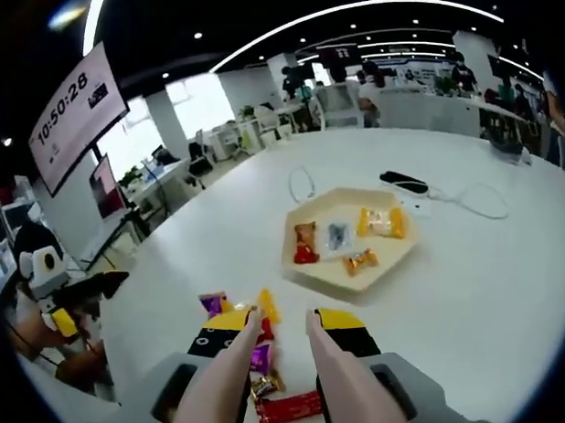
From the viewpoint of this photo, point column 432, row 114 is 24 inches away.
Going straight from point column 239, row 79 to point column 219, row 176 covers 146 inches.
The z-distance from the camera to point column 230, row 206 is 21 inches.
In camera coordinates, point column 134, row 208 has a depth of 25 inches.
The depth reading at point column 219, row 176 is 138 inches.
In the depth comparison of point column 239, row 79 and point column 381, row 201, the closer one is point column 381, row 201.
